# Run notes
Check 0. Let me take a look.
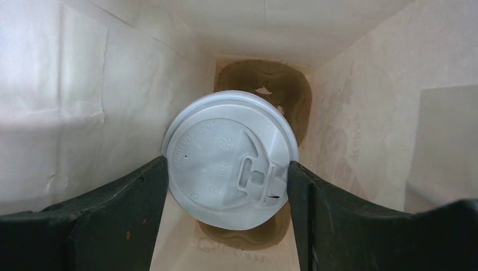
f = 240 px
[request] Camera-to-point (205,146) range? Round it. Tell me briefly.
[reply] It's roughly 14 centimetres from the lens.
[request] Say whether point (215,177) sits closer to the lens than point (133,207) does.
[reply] No.
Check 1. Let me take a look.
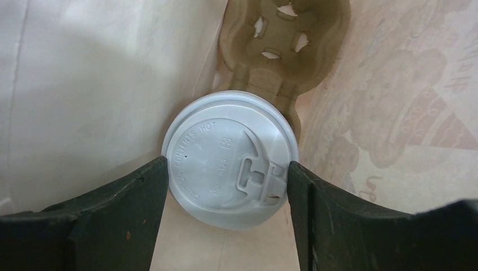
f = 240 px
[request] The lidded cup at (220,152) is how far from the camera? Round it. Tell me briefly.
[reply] Somewhere near 14 centimetres.
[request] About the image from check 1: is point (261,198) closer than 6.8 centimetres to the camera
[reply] No.
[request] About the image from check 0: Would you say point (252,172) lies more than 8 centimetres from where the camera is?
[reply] Yes.
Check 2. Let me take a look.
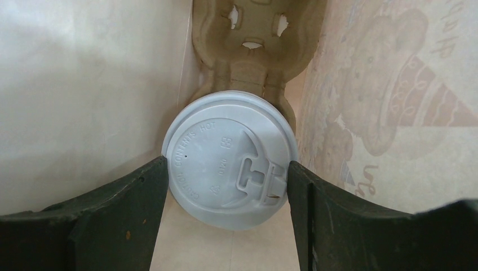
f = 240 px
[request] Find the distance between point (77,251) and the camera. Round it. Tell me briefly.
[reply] Its depth is about 6 centimetres.
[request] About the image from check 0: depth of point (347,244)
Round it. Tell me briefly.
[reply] The depth is 6 centimetres.
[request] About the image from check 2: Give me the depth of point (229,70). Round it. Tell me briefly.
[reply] The depth is 19 centimetres.
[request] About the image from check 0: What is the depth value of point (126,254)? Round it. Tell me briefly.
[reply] Point (126,254) sits about 9 centimetres away.
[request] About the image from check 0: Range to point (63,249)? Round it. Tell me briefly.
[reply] I'd say 6 centimetres.
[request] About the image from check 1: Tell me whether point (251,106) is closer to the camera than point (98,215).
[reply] No.
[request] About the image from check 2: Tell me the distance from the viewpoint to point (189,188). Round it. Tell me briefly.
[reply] About 15 centimetres from the camera.
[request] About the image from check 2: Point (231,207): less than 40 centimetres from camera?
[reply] Yes.
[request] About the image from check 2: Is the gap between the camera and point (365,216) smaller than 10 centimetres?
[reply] Yes.
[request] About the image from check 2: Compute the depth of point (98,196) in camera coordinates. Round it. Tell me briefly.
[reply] Roughly 9 centimetres.
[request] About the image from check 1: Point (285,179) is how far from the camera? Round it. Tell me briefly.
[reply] 14 centimetres, roughly.
